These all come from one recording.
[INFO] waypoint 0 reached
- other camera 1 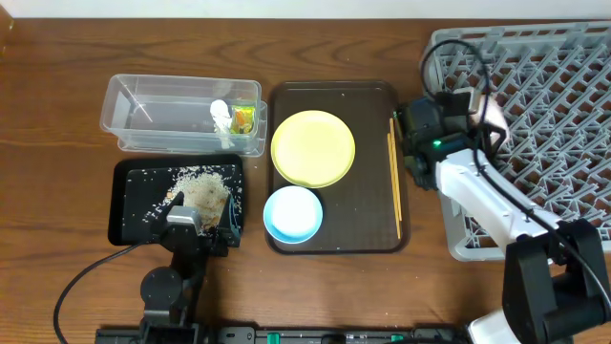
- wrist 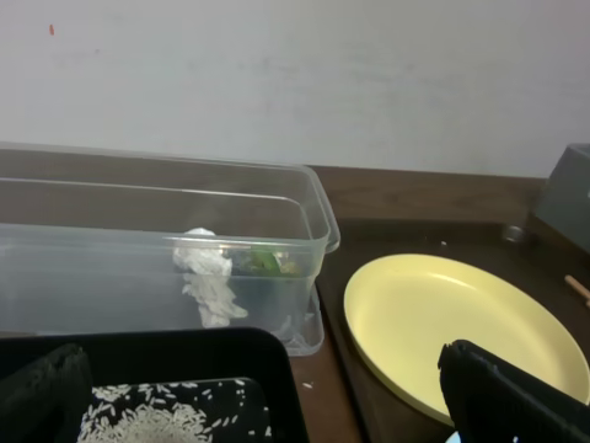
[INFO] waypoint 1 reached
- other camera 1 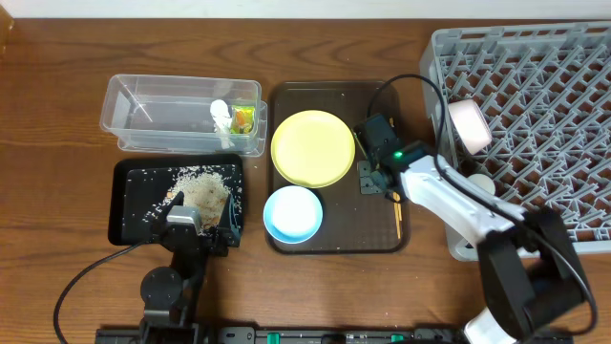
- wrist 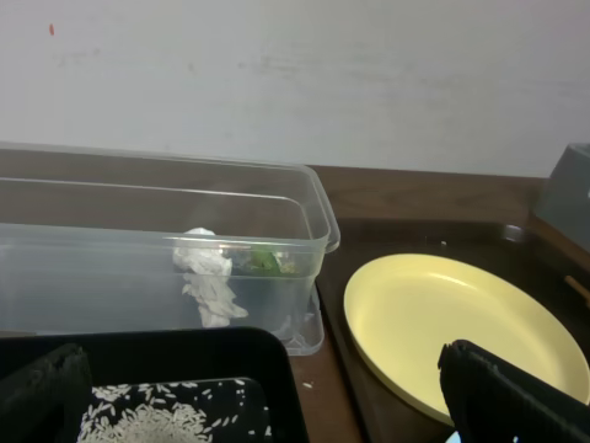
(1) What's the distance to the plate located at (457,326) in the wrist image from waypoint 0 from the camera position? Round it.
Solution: 36 centimetres
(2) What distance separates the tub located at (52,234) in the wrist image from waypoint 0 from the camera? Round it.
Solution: 22 centimetres
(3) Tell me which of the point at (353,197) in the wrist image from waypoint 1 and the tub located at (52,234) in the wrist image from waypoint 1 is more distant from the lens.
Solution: the point at (353,197) in the wrist image from waypoint 1
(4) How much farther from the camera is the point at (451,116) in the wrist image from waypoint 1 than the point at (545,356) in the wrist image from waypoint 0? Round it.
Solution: 29 centimetres
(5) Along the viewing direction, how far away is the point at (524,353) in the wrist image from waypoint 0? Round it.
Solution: 34 centimetres
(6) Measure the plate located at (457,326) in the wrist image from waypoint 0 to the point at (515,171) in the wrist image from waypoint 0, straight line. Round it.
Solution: 44 centimetres
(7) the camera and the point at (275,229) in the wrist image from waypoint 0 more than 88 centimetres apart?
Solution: no
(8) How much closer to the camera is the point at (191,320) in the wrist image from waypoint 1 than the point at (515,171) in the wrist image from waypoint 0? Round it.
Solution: 41 centimetres
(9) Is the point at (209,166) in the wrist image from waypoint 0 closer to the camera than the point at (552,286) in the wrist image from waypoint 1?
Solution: yes
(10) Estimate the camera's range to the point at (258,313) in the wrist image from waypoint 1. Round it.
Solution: 29 centimetres
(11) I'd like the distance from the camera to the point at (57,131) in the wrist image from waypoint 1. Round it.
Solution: 53 centimetres
